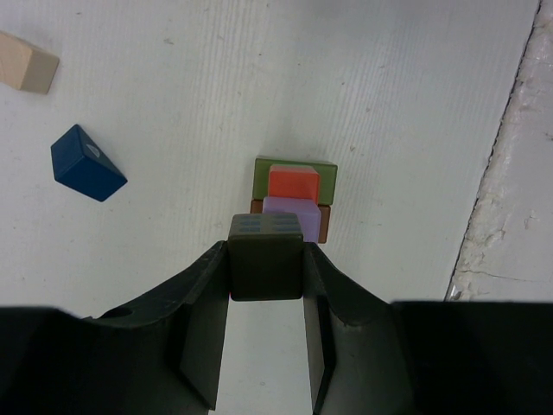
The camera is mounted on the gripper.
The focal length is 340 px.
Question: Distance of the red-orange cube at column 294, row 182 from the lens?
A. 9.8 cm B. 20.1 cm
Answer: B. 20.1 cm

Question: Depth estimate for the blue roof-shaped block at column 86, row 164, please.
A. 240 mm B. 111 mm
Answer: A. 240 mm

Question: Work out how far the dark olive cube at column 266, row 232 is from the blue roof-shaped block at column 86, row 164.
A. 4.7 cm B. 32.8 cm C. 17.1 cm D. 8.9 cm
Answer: C. 17.1 cm

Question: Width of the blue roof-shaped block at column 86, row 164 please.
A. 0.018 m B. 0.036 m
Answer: B. 0.036 m

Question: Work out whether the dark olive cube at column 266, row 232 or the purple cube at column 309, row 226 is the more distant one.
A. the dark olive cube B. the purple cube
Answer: B. the purple cube

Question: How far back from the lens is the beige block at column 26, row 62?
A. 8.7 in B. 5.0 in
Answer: A. 8.7 in

